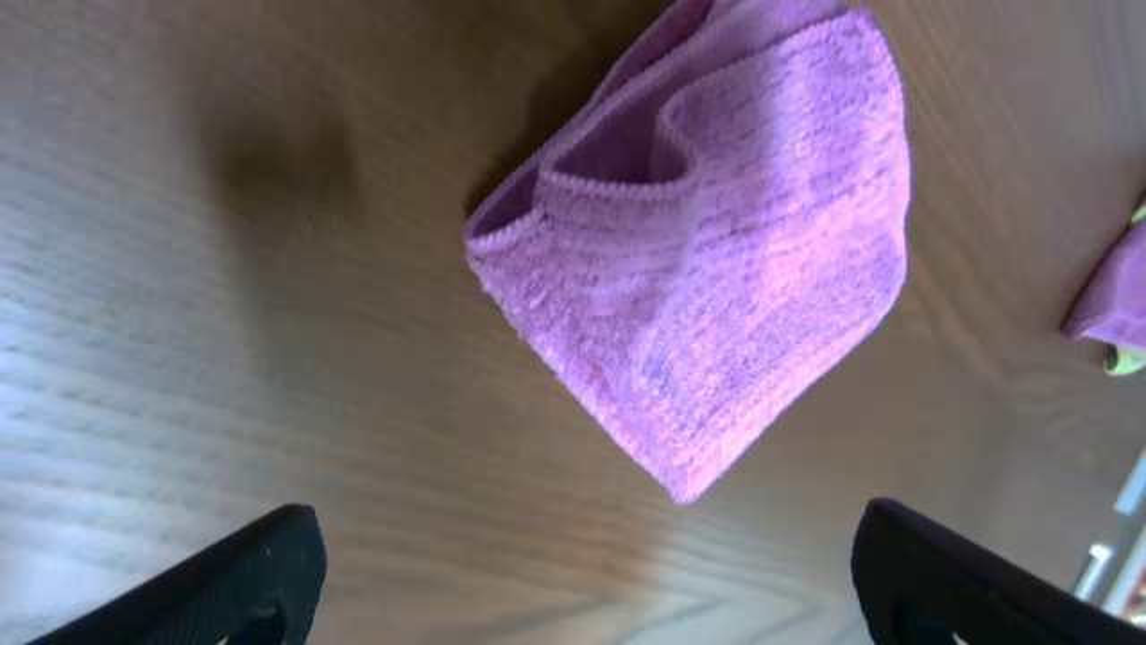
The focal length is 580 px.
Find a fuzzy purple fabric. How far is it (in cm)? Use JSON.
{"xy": [686, 251], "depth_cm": 15.6}
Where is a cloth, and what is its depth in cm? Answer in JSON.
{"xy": [1107, 314], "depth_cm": 43.3}
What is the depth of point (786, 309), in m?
0.204
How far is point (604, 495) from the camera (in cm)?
23.5
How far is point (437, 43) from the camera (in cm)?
15.0
